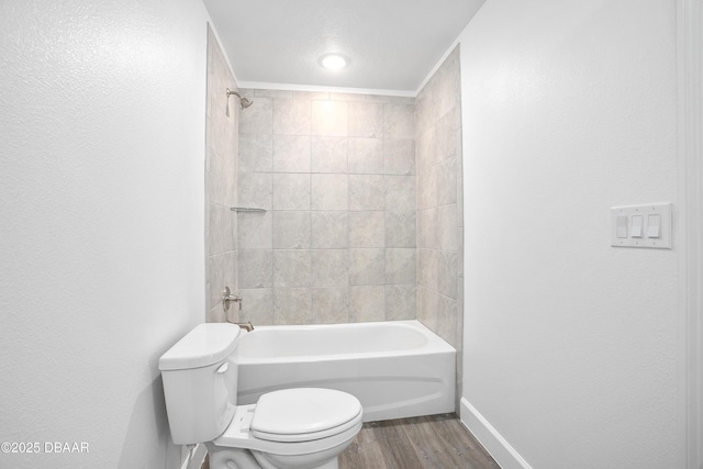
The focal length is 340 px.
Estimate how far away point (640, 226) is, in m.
0.970
